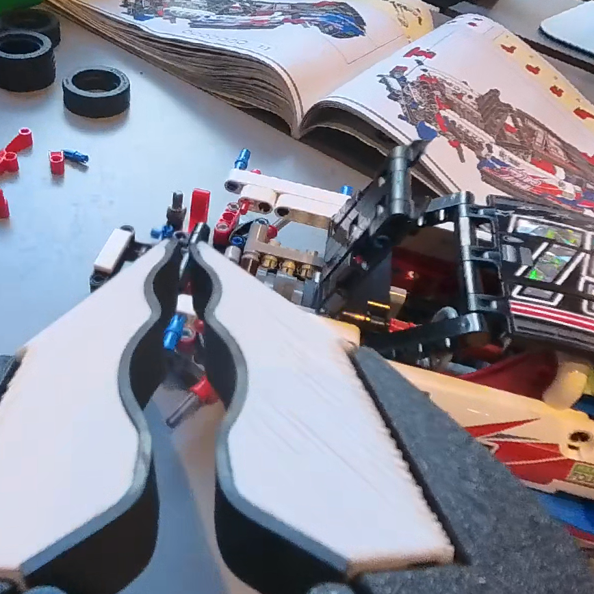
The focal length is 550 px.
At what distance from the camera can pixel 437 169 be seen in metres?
0.327

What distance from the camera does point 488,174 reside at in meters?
0.349

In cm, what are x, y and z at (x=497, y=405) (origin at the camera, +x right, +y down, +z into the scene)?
(5.9, 3.3, 18.5)

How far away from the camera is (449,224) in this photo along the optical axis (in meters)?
0.252

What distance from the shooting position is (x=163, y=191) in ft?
0.971

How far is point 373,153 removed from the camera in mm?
368

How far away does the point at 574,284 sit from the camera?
0.648 ft

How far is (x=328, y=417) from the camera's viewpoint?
86 mm

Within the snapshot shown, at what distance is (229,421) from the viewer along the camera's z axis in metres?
0.084

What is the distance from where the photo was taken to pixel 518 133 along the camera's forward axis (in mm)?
385
